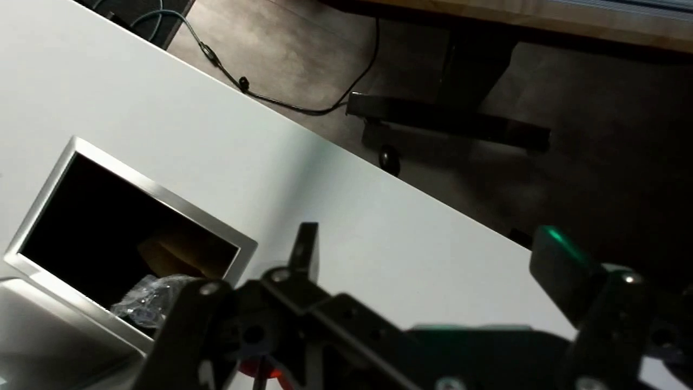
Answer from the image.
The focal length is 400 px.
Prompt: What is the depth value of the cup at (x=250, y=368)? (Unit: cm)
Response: Roughly 36.8 centimeters.

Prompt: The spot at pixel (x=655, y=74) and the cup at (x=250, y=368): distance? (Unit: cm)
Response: roughly 158.3 centimeters

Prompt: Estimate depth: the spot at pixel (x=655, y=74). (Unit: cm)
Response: Maybe 133.3 centimeters.

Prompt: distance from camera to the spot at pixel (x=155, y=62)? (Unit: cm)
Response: The depth is 52.9 centimeters.

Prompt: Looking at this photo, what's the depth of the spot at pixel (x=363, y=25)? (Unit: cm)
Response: About 146.5 centimeters from the camera.

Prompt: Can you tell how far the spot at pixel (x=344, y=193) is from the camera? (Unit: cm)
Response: 48.8 centimeters.

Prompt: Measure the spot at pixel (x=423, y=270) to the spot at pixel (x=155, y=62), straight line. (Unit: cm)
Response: Close to 43.9 centimeters.

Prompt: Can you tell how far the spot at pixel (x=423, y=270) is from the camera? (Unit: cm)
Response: Looks like 46.9 centimeters.

